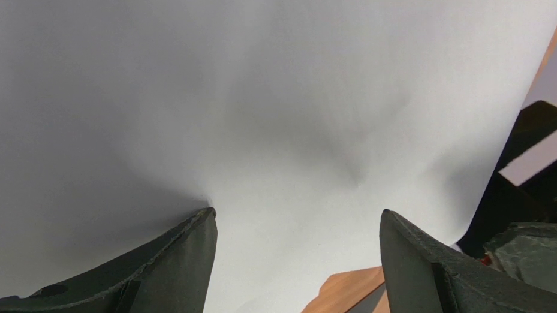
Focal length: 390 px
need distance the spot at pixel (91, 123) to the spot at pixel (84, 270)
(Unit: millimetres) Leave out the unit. 49
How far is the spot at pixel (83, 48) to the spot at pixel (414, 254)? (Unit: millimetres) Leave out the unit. 96
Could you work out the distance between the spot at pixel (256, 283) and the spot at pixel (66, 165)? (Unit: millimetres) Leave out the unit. 133
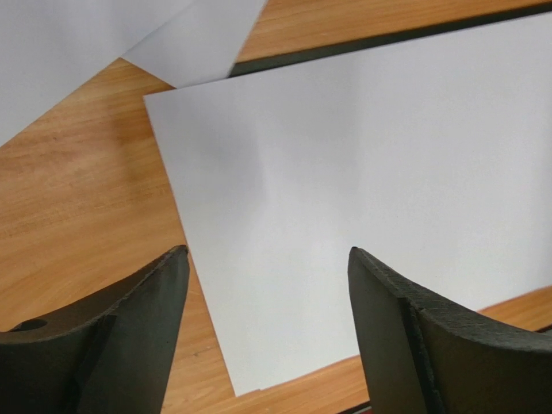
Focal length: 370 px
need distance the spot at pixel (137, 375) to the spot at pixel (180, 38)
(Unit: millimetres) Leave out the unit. 139
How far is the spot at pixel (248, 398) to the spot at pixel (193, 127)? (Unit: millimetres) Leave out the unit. 200
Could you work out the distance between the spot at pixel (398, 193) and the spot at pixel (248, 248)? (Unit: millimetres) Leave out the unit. 100
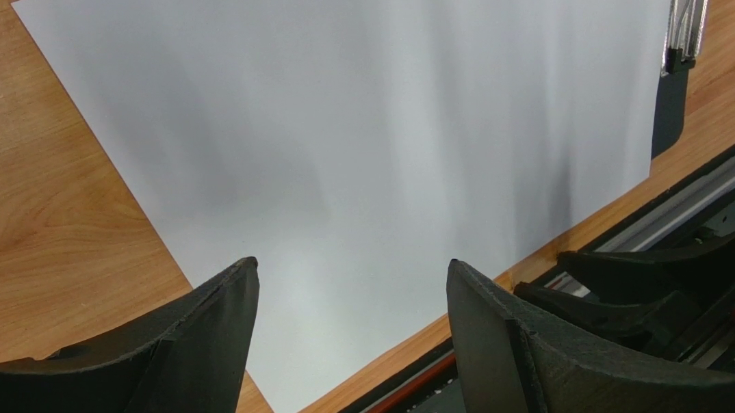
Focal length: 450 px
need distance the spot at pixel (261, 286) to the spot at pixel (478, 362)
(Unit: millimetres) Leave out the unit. 112
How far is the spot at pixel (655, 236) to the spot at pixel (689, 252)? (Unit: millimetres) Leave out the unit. 148
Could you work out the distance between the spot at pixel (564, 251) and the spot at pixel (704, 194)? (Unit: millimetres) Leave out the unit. 171
